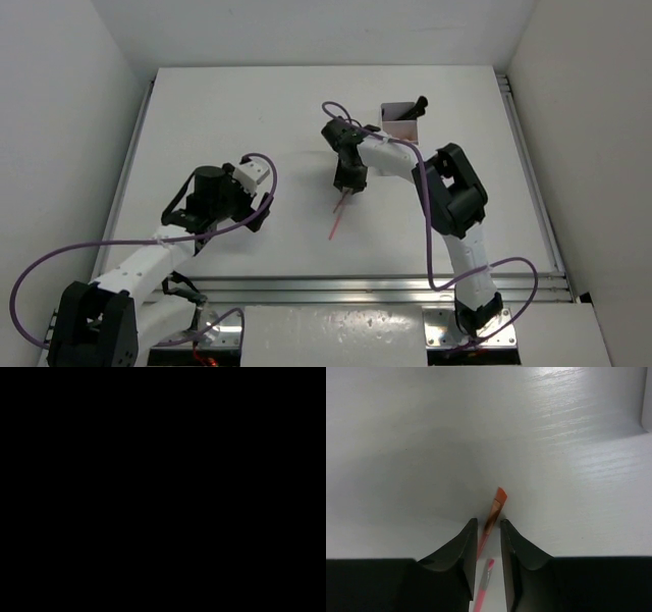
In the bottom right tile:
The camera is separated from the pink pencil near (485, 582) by 7.4 in.
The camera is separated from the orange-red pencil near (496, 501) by 5.5 in.
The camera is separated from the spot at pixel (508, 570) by 3.8 in.
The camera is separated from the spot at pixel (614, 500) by 5.3 in.
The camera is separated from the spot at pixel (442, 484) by 5.3 in.
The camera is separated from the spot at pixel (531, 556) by 3.1 in.
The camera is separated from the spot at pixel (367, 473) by 5.2 in.
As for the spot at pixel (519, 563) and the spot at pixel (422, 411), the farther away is the spot at pixel (422, 411).
